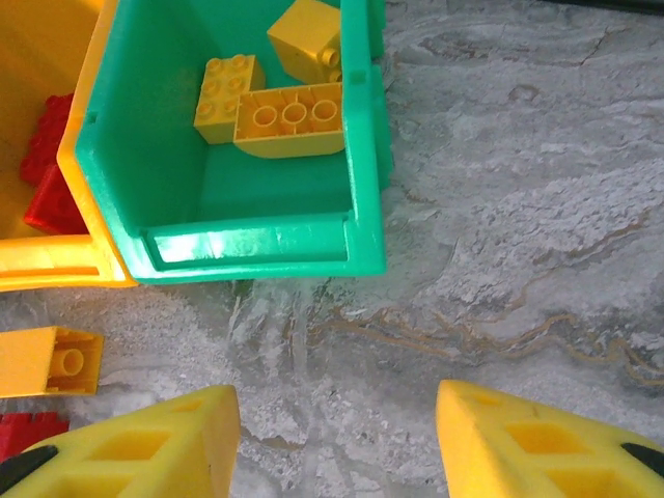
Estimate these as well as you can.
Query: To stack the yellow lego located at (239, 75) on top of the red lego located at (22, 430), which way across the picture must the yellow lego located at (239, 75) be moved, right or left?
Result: left
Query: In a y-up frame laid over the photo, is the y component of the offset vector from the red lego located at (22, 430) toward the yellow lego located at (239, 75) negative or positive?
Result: positive
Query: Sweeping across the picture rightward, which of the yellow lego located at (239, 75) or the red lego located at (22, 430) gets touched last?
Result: the yellow lego
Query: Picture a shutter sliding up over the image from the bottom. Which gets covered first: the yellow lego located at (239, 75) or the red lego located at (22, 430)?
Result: the red lego
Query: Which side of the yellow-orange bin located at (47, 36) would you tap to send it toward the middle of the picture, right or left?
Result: left
